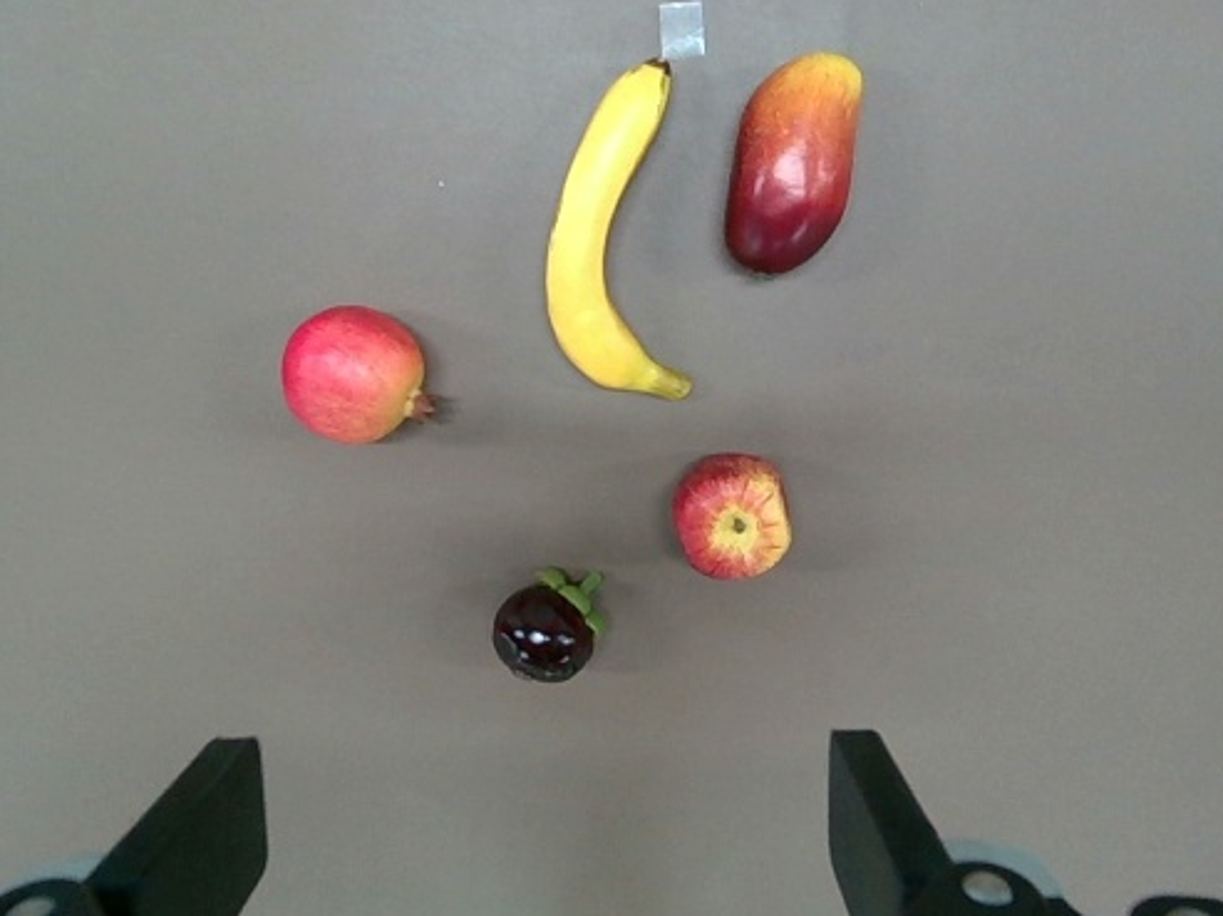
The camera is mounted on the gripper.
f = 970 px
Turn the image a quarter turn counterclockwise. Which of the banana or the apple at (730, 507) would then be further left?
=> the banana
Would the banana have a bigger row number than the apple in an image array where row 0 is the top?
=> no
